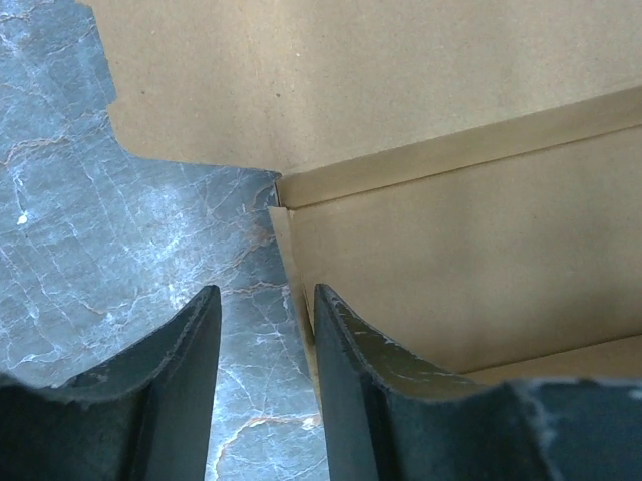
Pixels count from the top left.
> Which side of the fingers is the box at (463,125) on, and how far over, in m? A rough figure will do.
Right 0.08 m.
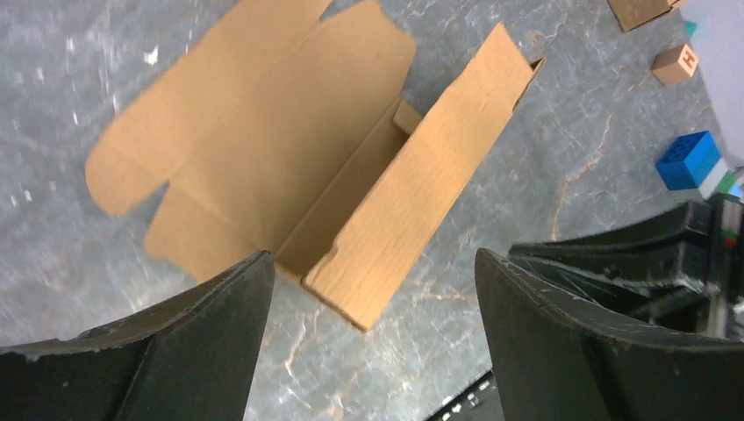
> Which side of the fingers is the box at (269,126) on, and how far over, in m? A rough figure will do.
Left 0.08 m.
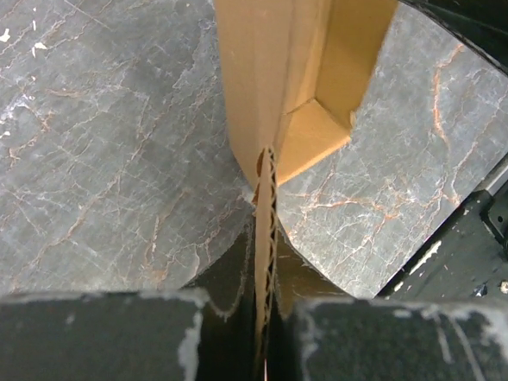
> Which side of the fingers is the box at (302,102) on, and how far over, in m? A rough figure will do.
Right 0.03 m.
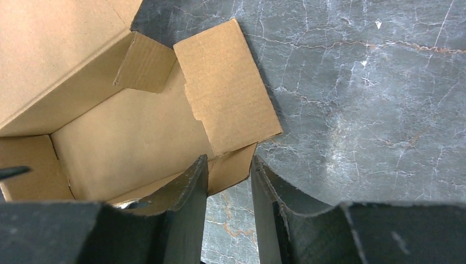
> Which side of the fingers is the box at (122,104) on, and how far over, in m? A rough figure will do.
Left 0.10 m.
